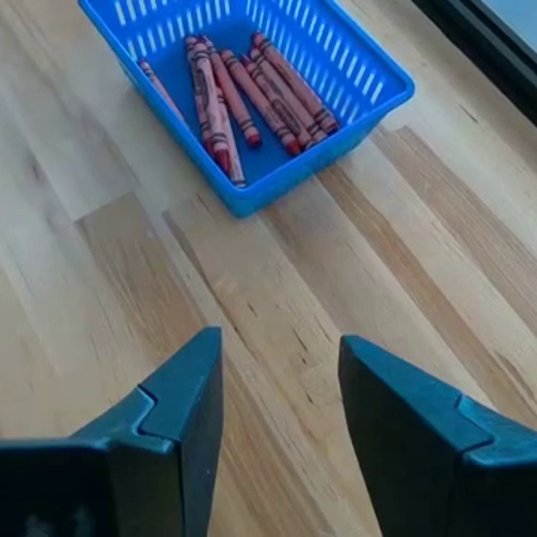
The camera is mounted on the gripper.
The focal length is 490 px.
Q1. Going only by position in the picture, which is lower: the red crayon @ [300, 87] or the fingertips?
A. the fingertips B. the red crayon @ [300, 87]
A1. A

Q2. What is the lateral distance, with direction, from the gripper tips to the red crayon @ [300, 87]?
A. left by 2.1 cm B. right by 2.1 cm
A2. B

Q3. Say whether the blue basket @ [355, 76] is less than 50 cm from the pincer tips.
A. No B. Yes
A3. B

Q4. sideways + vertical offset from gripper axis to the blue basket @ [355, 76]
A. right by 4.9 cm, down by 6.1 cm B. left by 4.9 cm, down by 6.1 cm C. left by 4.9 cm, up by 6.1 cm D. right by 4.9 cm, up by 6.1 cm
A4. D

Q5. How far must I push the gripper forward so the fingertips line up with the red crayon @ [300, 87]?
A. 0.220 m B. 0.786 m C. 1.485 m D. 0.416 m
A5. A

